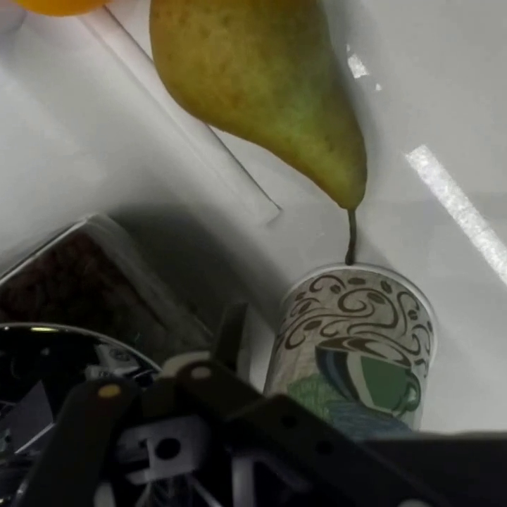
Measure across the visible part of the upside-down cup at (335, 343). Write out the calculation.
Physical size ≈ 7.1 cm
Endpoints: (279, 331), (429, 364)
Size in pixels = √((429 − 279)² + (364 − 331)²) = 154 px
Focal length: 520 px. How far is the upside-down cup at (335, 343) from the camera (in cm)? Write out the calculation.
Distance from the camera = focal length × physical size / size in pixels = 520 × 7.1 / 154 = 24.0 cm
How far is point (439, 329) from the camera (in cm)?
26.9
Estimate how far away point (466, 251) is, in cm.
24.7
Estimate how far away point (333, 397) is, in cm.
19.2
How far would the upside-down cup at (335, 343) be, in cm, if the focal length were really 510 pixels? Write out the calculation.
Distance from the camera = focal length × physical size / size in pixels = 510 × 7.1 / 154 = 23.5 cm
